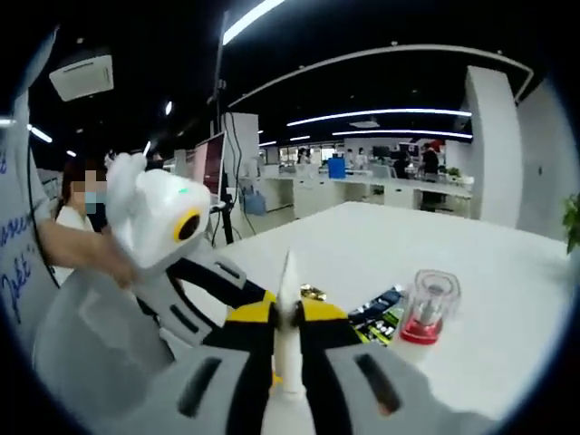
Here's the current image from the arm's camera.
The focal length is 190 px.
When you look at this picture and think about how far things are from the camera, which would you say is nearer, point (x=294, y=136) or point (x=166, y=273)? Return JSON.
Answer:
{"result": "point (x=166, y=273)"}
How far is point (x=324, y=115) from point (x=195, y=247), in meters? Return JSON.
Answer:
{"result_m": 5.39}
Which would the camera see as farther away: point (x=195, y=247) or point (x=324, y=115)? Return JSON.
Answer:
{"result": "point (x=324, y=115)"}
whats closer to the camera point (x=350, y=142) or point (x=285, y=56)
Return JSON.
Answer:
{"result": "point (x=285, y=56)"}
